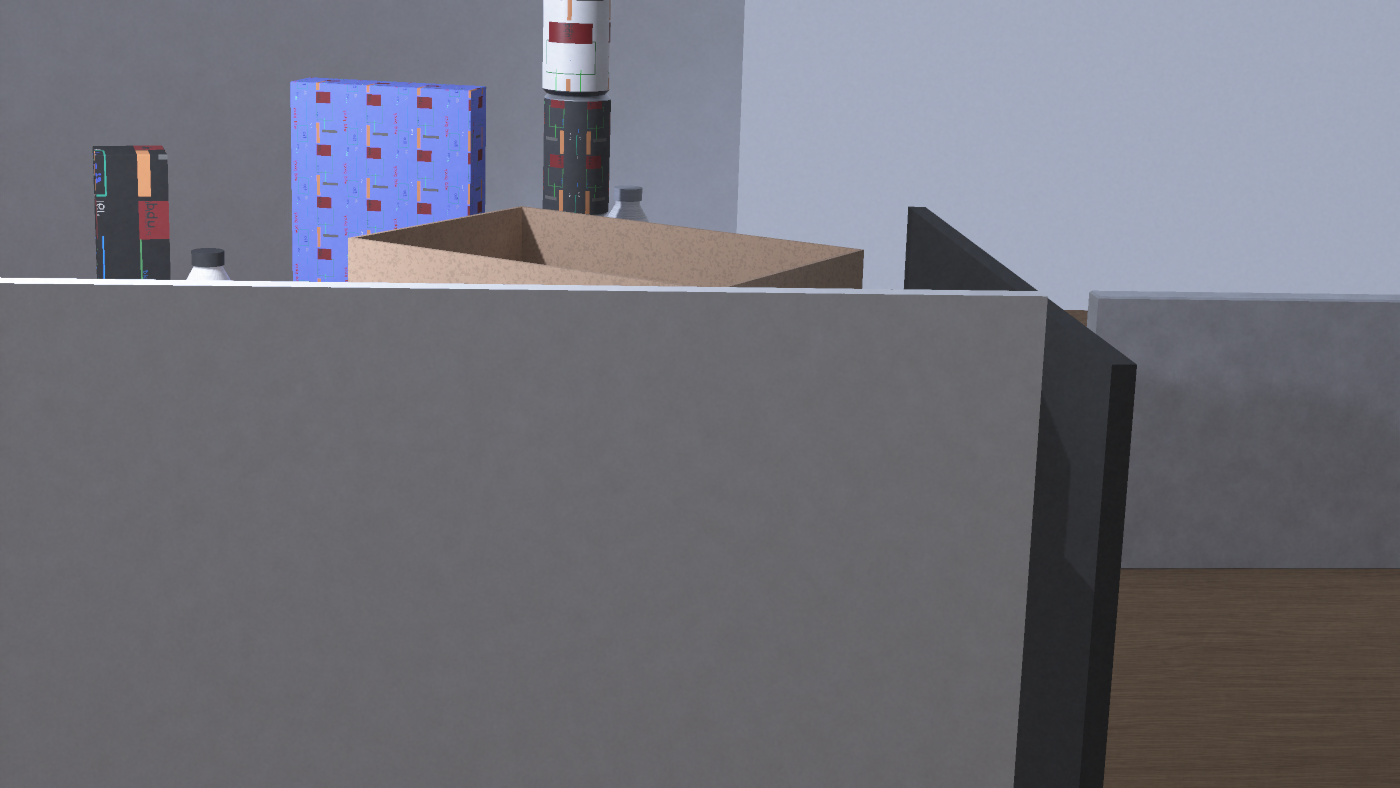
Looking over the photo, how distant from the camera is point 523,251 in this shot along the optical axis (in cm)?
213.1

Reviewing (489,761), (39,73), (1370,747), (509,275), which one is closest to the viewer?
(489,761)

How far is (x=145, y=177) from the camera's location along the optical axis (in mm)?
2069

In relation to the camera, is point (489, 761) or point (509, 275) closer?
point (489, 761)

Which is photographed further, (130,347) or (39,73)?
(39,73)

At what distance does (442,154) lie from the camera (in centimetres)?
215.2

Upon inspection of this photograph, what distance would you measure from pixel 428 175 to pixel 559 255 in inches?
6.54

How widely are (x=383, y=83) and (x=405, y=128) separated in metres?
0.06

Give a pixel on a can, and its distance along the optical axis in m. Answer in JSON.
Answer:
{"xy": [576, 153], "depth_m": 2.120}

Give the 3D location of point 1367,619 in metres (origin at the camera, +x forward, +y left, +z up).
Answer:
(3.958, -1.225, -0.414)

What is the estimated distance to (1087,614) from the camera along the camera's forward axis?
1.73 metres

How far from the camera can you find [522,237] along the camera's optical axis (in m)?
2.13

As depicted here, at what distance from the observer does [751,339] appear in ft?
5.08

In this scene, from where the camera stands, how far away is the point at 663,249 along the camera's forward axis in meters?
2.04

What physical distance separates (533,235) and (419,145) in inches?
6.00

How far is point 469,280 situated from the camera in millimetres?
1849

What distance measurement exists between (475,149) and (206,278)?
318 mm

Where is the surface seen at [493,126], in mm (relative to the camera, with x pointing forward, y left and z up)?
(6802, 651, 844)
